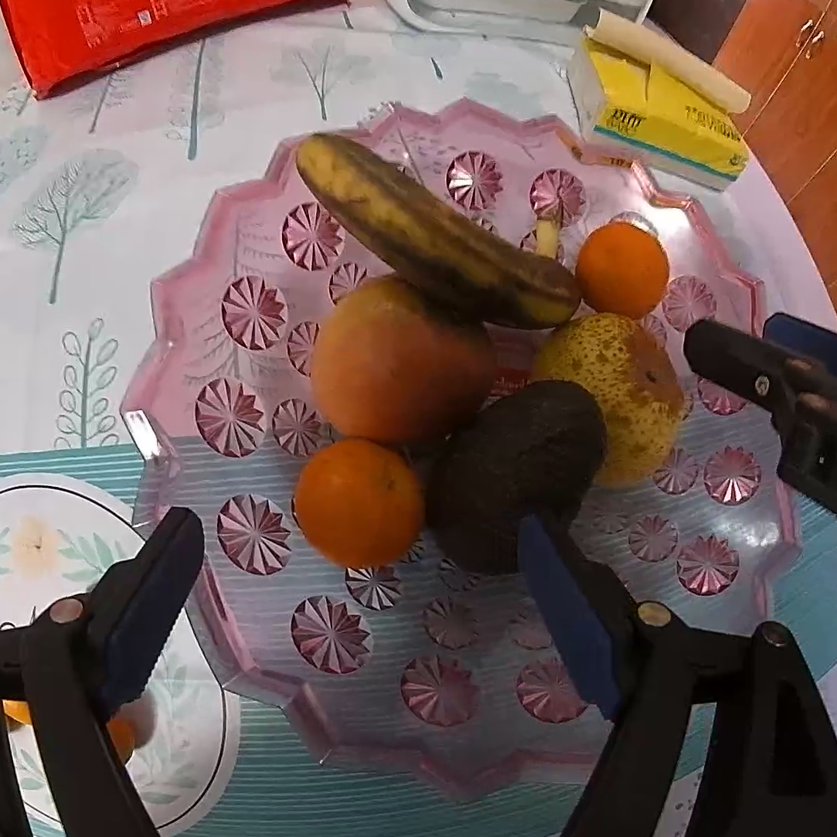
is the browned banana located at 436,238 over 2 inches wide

nope

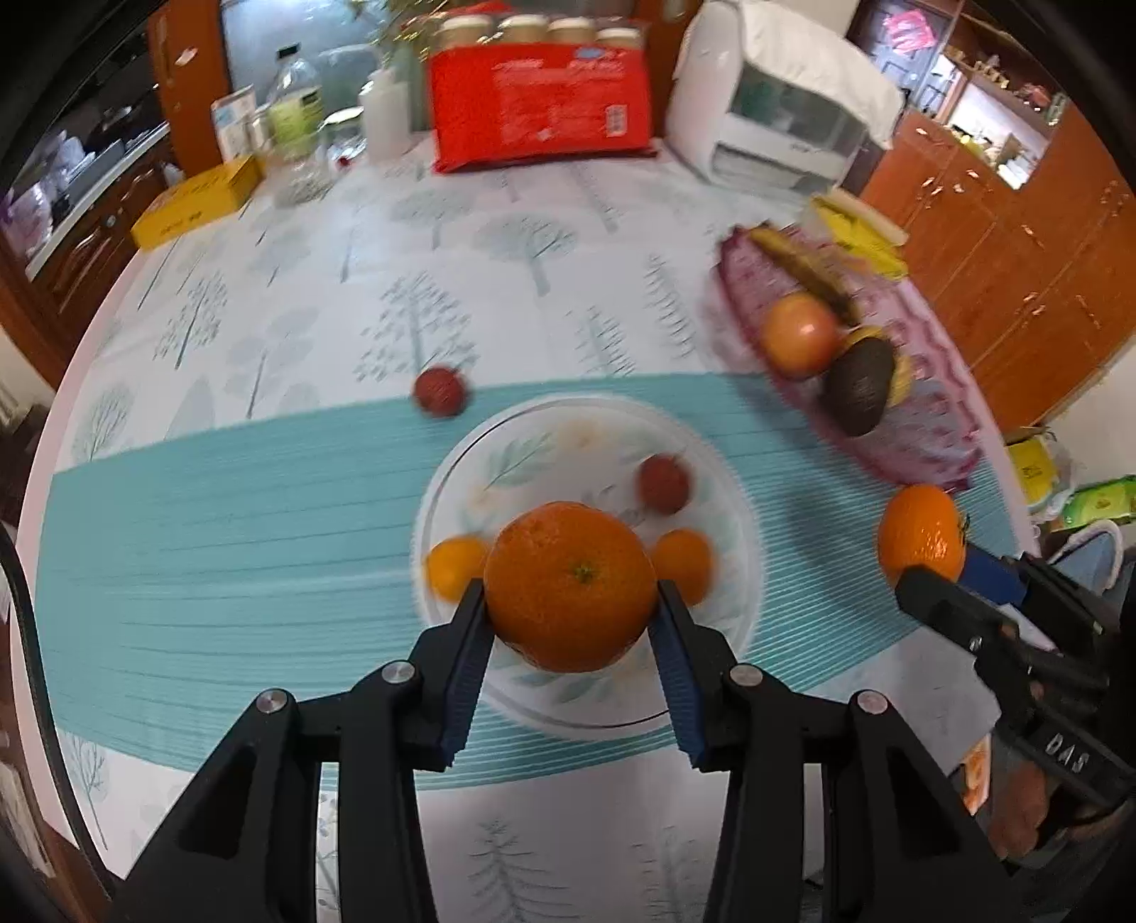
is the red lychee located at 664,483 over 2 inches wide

nope

